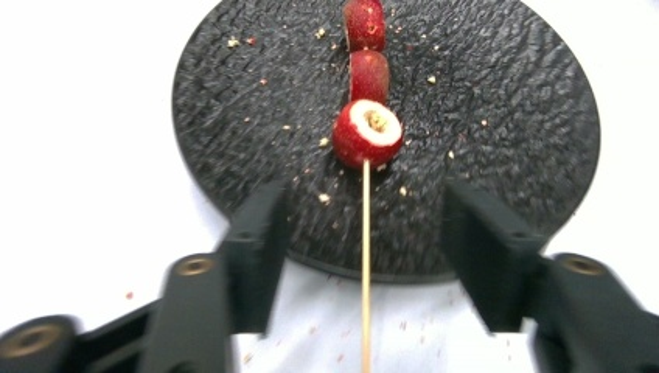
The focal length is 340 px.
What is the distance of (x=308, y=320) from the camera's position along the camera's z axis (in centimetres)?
13.6

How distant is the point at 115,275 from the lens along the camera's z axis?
0.14 metres

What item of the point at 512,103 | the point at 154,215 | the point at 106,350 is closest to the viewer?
the point at 106,350

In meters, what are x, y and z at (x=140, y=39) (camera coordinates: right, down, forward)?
(-0.117, -0.091, 0.206)

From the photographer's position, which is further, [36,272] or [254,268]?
[36,272]

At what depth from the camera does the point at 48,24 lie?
8.26 inches

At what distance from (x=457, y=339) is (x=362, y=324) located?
39mm

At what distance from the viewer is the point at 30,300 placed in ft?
0.45

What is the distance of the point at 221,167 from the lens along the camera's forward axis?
5.69 inches

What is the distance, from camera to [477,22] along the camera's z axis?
7.87 inches

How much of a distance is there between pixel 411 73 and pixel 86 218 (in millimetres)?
178

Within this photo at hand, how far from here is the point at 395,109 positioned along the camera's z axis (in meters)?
0.18

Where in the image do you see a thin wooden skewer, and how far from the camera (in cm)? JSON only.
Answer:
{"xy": [366, 263], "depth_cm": 12.3}

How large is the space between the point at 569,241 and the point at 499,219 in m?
0.11

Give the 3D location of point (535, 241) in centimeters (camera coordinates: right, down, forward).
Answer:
(4.3, 1.1, 7.0)

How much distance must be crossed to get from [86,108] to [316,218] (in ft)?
0.48

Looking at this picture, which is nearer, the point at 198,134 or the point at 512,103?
the point at 198,134

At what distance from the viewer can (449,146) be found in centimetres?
16.5
